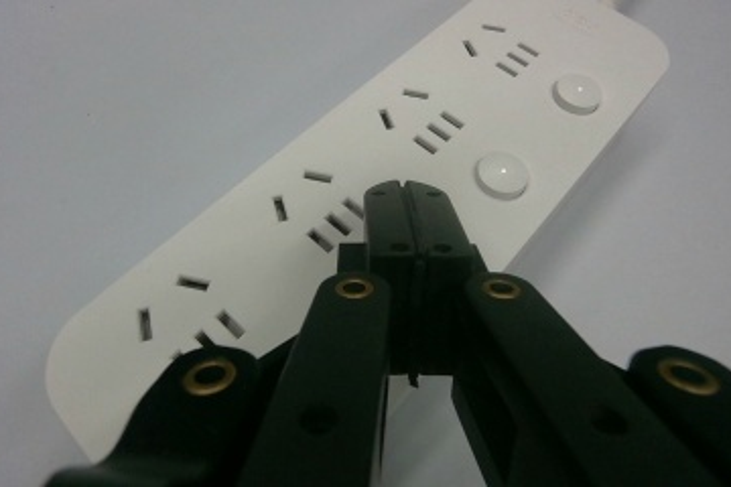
Query: To approach the round white button at (x=504, y=171), should a gripper at the image's centre head right or left in the picture?
Result: right
Query: Supposing the image were spun a quarter turn four times, would the strip lie to the right or left of the round white button at (x=504, y=171)?
Result: left
